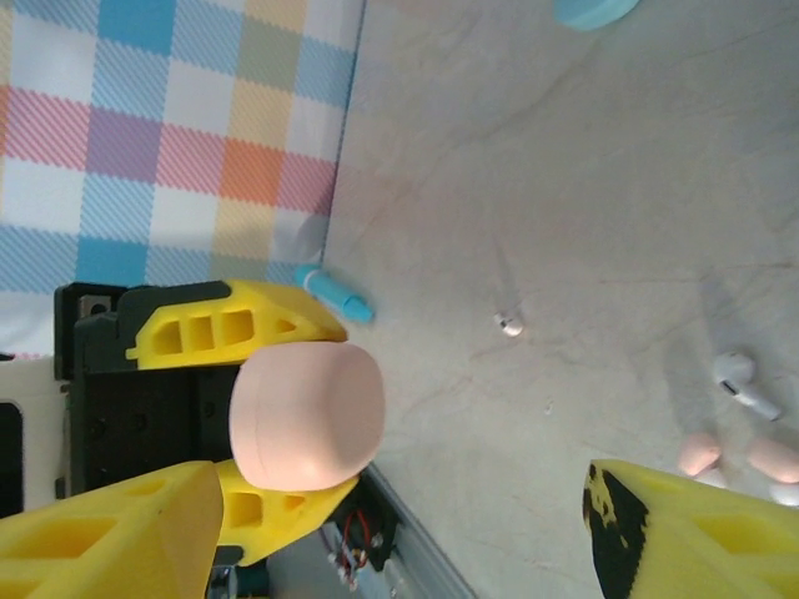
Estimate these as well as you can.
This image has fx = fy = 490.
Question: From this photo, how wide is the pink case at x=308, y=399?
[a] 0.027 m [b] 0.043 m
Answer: [b]

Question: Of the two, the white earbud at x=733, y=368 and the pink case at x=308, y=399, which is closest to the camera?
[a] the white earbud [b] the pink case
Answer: [b]

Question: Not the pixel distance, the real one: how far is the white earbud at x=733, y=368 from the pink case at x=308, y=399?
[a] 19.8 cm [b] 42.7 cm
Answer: [a]

